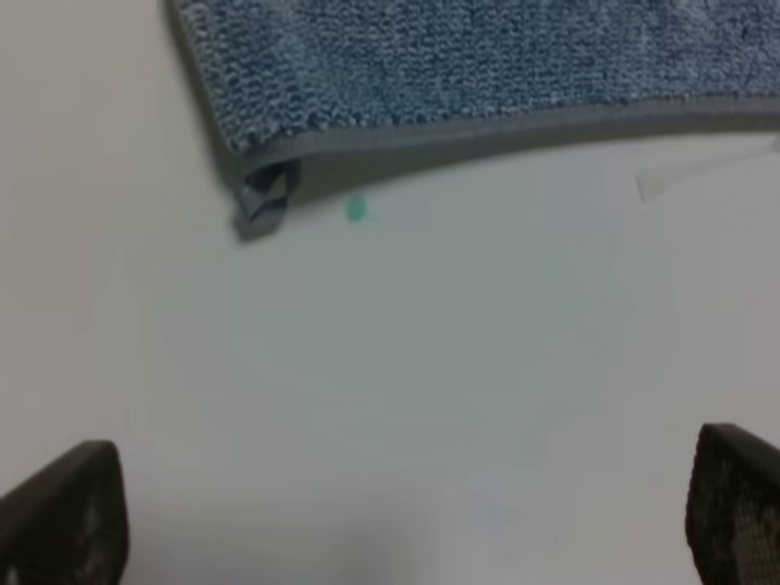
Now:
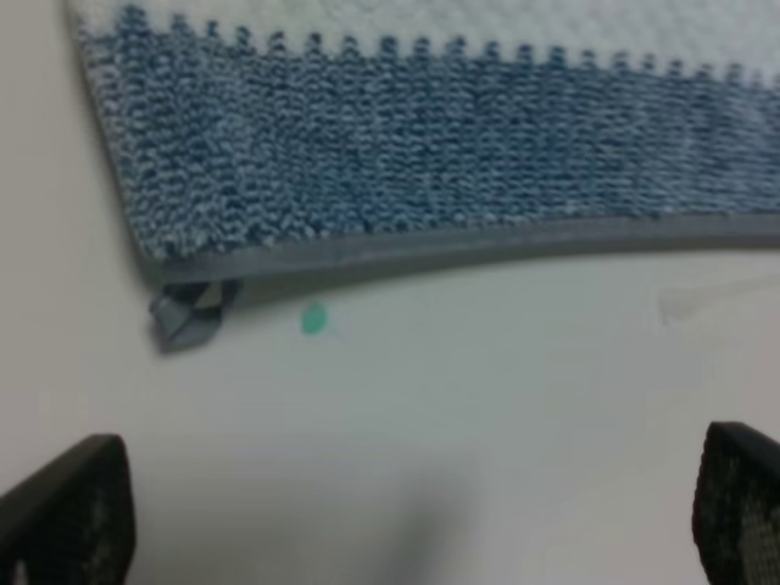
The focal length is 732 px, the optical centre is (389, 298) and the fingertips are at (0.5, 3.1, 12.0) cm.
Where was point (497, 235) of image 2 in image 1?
[497, 124]
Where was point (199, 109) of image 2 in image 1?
[265, 29]
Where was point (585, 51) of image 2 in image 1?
out of view
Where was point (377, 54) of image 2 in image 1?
out of view
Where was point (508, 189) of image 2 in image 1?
[503, 86]
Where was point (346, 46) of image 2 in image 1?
out of view
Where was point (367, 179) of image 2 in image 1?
[392, 84]
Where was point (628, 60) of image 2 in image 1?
out of view
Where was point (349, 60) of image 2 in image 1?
out of view
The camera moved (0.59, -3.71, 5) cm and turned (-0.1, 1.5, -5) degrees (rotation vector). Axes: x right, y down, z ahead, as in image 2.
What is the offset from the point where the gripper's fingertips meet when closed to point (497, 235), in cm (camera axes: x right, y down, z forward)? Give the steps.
In image 1: (497, 124)
Lens distortion: small
Without the rotation = (497, 124) rotated by (0.1, -1.5, 5) degrees = (492, 133)
Parallax in y = 133 − 235 = -102 px
Pixels from centre = 133 − 298 = -165 px
Depth = (focal length × move down − pixels from centre × move ahead) / parallax = (732 × (-3.71) − (-165) × 5) / (-102) = (-2715.72 − (-825)) / (-102) = -1890.72 / (-102) = 18.5 cm
Right of the camera = (x − centre x) × depth / focal length = (497 − 389) × 18.5 / 732 = 2.7 cm
Down from the camera = (y − centre y) × depth / focal length = (235 − 298) × 18.5 / 732 = -1.6 cm
Offset = (right, down, depth) − fingertips = (2.7, -1.6, 18.5) − (0.5, 3.1, 12.0) = (2.2, -4.7, 6.5) cm
Would the fingertips close on that exact spot? no
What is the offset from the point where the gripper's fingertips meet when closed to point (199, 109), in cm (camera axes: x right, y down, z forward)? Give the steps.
In image 1: (265, 29)
Lens distortion: small
Without the rotation = (265, 29) rotated by (0.1, -1.5, 5) degrees = (269, 16)
Parallax in y = 16 − 109 = -93 px
Pixels from centre = 16 − 298 = -282 px
Depth = (focal length × move down − pixels from centre × move ahead) / parallax = (732 × (-3.71) − (-282) × 5) / (-93) = (-2715.72 − (-1410)) / (-93) = -1305.72 / (-93) = 14.0 cm
Right of the camera = (x − centre x) × depth / focal length = (199 − 389) × 14.0 / 732 = -3.6 cm
Down from the camera = (y − centre y) × depth / focal length = (109 − 298) × 14.0 / 732 = -3.6 cm
Offset = (right, down, depth) − fingertips = (-3.6, -3.6, 14.0) − (0.5, 3.1, 12.0) = (-4.1, -6.7, 2.0) cm
Would the fingertips close on that exact spot? no
